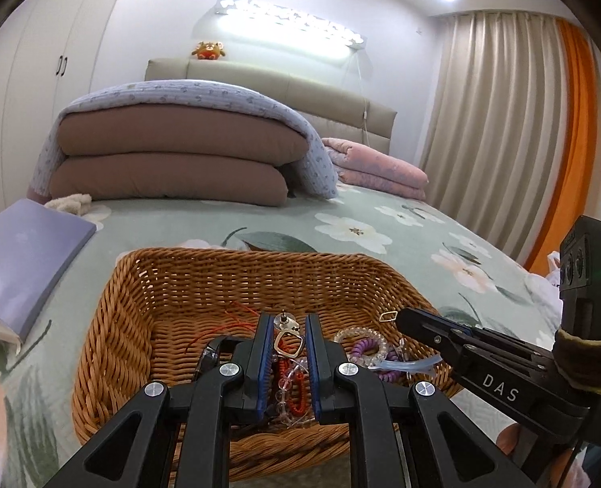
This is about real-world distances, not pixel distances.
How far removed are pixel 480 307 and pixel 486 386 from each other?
408 millimetres

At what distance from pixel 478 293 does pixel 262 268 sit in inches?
18.60

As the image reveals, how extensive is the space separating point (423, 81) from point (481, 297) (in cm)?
231.6

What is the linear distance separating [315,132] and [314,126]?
110.8 centimetres

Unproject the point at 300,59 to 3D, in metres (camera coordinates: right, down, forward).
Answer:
(0.015, -1.389, 1.484)

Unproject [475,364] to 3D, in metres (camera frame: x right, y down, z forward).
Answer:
(0.076, 0.050, 0.077)

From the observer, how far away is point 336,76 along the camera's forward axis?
1.623m

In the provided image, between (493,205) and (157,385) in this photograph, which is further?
(493,205)

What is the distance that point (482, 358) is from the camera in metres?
0.075

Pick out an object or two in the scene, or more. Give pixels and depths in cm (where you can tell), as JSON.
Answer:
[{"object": "lavender book", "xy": [23, 256]}, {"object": "gold square-hoop earring", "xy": [286, 340]}, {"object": "brown wicker basket", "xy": [128, 328], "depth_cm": 14.1}, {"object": "clear bead bracelet", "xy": [362, 343]}, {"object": "pink blanket", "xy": [377, 171], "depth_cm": 124.7}]

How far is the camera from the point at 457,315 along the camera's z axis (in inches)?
12.98

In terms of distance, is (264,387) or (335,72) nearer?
(264,387)

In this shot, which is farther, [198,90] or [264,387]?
[198,90]

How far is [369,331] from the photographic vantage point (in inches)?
8.38

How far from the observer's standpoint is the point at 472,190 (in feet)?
5.000

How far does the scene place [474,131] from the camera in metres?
1.439

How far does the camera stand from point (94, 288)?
207 mm

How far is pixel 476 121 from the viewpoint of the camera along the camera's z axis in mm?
1406
